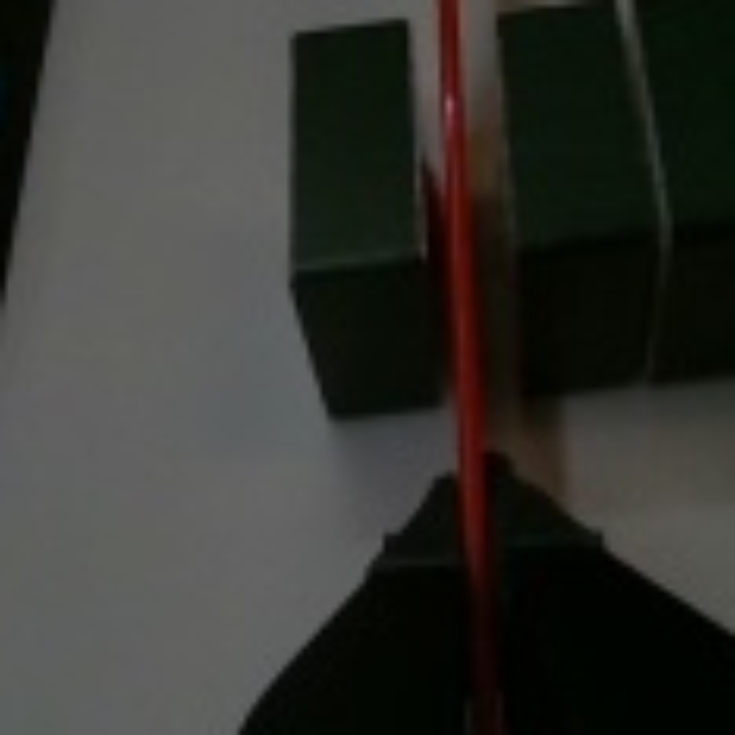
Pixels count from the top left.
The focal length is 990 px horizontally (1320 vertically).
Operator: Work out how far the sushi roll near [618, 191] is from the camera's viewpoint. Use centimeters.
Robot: The camera is 15.0 centimeters from the sushi roll near [618, 191].
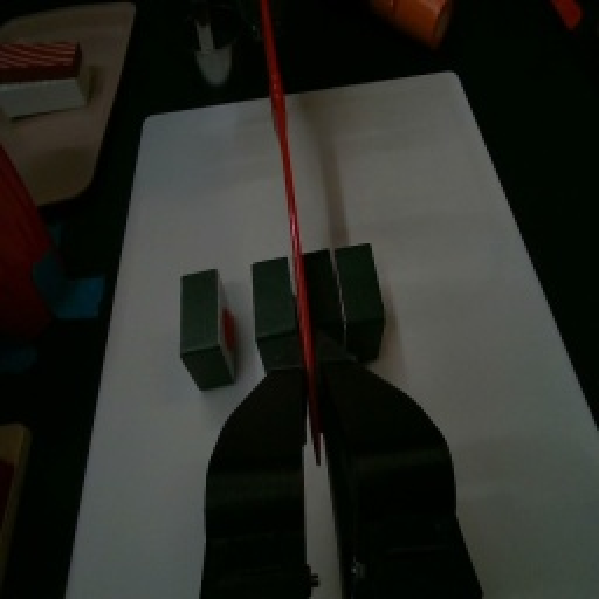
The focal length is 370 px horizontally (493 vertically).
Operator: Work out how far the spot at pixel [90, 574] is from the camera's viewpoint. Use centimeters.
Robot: The camera is 19.0 centimeters from the spot at pixel [90, 574].
